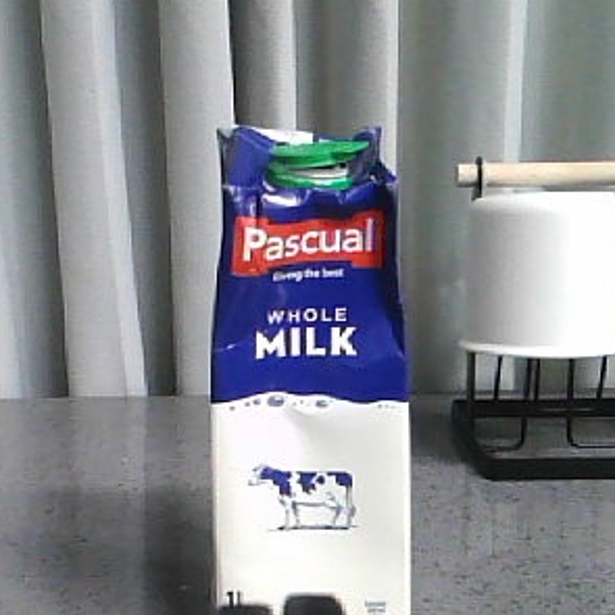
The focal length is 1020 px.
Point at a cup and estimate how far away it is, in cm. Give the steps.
Pixel: (545, 267)
Endpoints: (577, 192), (577, 357)
Span in the image = 357 − 192 = 165 px
Physical span ≈ 8.8 cm
Distance from the camera = focal length × physical span / span in the image = 1020 × 8.8 / 165 = 54.4 cm
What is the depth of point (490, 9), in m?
0.726
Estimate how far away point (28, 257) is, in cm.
77.5
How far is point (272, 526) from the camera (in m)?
0.374
